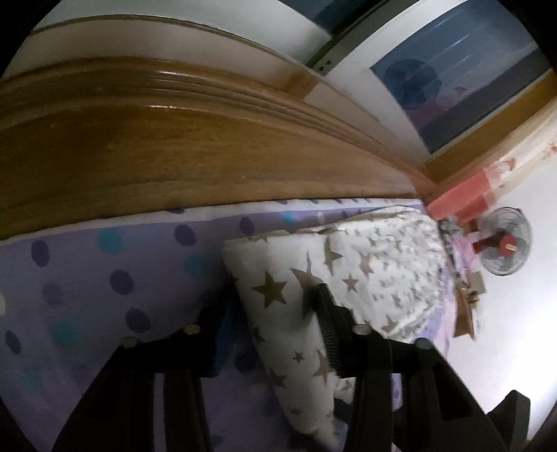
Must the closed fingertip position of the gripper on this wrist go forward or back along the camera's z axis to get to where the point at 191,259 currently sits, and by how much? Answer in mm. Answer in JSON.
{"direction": "back", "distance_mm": 23}

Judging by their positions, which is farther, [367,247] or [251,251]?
[367,247]

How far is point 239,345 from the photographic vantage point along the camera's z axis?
0.10m

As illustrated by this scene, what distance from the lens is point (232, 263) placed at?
10.5 centimetres

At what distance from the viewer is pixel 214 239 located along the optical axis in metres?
0.12

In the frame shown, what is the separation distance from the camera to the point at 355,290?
0.564 ft

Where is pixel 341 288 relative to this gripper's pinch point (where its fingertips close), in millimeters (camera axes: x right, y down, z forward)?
(50, 8, 30)

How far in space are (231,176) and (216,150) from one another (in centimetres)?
2.5

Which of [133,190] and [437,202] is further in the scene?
[437,202]

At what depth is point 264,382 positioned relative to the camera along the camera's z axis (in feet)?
0.34

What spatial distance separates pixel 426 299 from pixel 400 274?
0.11m

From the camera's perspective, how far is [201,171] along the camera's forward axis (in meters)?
0.09

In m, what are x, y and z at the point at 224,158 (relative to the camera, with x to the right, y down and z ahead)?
(-0.025, -0.035, 0.091)

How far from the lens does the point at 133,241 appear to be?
0.09 meters

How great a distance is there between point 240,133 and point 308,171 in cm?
7.0

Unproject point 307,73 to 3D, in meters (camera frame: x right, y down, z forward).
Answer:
(0.028, -0.152, 0.159)

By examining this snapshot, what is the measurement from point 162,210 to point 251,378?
106 mm

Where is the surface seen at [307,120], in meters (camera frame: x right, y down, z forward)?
(0.014, -0.056, 0.094)

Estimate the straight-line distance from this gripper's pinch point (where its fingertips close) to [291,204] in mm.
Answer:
73

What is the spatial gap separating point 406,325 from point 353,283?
12.6 centimetres

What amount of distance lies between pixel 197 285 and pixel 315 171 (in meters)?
0.11

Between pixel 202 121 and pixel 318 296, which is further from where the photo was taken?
pixel 318 296

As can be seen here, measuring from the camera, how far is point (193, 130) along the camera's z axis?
67 millimetres

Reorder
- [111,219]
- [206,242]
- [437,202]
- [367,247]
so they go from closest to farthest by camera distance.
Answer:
[111,219], [206,242], [367,247], [437,202]

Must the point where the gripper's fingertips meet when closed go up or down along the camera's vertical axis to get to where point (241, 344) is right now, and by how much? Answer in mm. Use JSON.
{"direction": "down", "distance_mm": 26}

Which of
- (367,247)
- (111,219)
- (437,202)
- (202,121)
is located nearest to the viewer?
(202,121)

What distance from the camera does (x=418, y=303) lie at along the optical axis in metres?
0.26
